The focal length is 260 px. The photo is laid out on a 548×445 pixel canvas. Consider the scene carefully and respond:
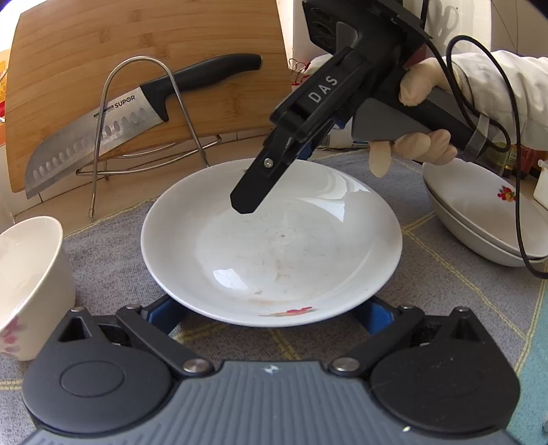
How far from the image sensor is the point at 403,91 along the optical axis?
5.49 inches

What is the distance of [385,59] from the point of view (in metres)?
0.126

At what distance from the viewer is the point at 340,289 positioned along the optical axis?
144 millimetres

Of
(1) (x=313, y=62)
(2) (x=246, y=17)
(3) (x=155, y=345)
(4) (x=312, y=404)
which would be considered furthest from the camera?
(1) (x=313, y=62)

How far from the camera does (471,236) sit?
16.8cm

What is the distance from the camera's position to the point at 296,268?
171 millimetres

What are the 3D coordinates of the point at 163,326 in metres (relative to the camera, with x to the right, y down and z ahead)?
(-0.050, 0.045, 0.106)

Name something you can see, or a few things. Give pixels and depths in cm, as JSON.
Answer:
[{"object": "grey mat", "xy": [445, 274], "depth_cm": 16.9}, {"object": "white plate", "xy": [274, 250], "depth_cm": 18.4}]

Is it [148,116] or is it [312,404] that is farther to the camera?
[148,116]

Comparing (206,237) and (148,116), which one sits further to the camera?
(148,116)

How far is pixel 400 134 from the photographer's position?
167mm

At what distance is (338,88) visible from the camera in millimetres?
112

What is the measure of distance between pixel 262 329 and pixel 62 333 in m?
0.105

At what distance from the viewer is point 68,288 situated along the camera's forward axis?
4.80 inches

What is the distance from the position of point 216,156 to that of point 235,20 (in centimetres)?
18.8

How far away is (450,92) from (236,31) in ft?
0.783

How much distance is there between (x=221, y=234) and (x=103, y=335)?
13.3 cm

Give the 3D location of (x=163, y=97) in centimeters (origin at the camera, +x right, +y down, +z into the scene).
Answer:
(-10.7, -13.1, 21.3)
